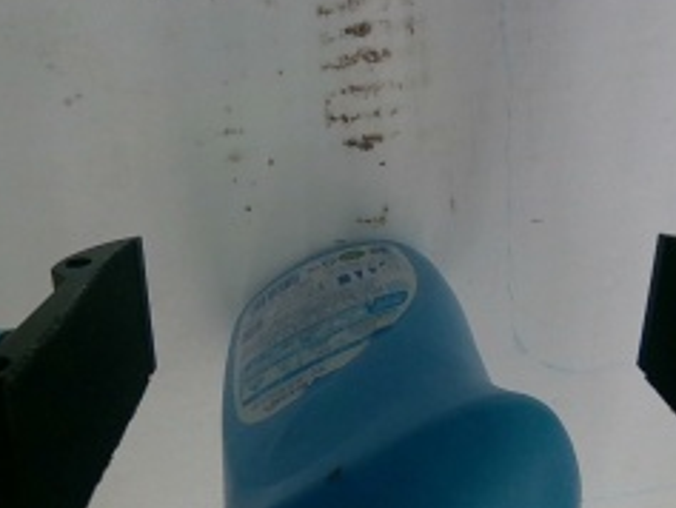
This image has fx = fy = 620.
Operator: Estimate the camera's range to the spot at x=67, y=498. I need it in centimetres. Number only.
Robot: 7.7
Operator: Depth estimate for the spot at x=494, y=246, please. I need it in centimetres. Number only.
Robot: 28.0
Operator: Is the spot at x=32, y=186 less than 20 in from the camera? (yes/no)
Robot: Yes
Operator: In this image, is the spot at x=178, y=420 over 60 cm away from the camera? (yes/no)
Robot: No
